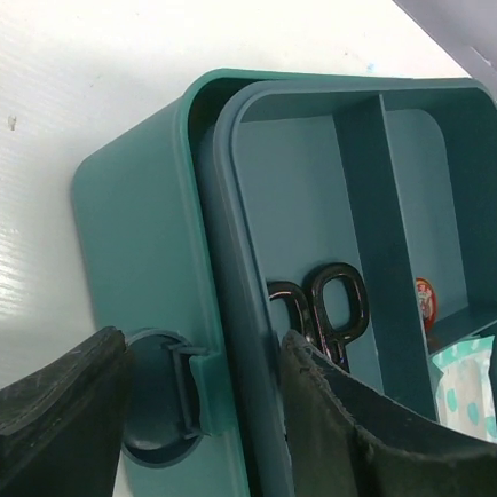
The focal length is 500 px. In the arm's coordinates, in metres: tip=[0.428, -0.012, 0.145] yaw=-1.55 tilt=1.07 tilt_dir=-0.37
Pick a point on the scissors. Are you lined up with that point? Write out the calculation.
Scissors: pixel (331, 338)
Going straight down, the gripper lands at: (199, 335)
Offset right in the image ≈ 0.065 m
Offset up in the image ≈ -0.003 m
Image right, in the arm's axes = (cos(yaw), sin(yaw)) = (cos(-1.55), sin(-1.55)) = (0.021, -1.000)
Image up, in the arm's axes = (-sin(yaw), cos(yaw)) = (1.000, 0.021)
Move = offset right × image right + offset up × image up = 0.065 × (0.021, -1.000) + (-0.003) × (1.000, 0.021) = (-0.002, -0.065) m
Goal = tip + move = (0.428, -0.012) + (-0.002, -0.065) = (0.426, -0.077) m
Length of the move = √((-0.002)² + (-0.065)²) = 0.065 m
Lined up (within 0.02 m)? 0.065 ≥ 0.02, so no
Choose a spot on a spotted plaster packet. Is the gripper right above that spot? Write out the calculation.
Spotted plaster packet: pixel (463, 395)
Going straight down, the gripper lands at: (199, 335)
Offset right in the image ≈ 0.151 m
Offset up in the image ≈ -0.033 m
Image right, in the arm's axes = (cos(yaw), sin(yaw)) = (cos(-1.55), sin(-1.55)) = (0.021, -1.000)
Image up, in the arm's axes = (-sin(yaw), cos(yaw)) = (1.000, 0.021)
Move = offset right × image right + offset up × image up = 0.151 × (0.021, -1.000) + (-0.033) × (1.000, 0.021) = (-0.030, -0.152) m
Goal = tip + move = (0.428, -0.012) + (-0.030, -0.152) = (0.398, -0.164) m
Length of the move = √((-0.030)² + (-0.152)²) = 0.155 m
Lined up (within 0.02 m)? 0.155 ≥ 0.02, so no
